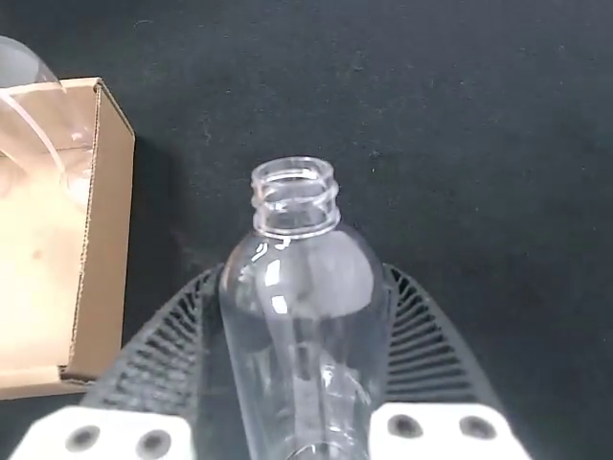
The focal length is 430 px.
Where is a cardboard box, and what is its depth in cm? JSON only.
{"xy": [62, 251], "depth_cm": 24.2}
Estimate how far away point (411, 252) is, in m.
0.222
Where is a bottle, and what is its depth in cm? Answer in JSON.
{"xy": [303, 291], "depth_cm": 10.7}
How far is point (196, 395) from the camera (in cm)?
8.8
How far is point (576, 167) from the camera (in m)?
0.235
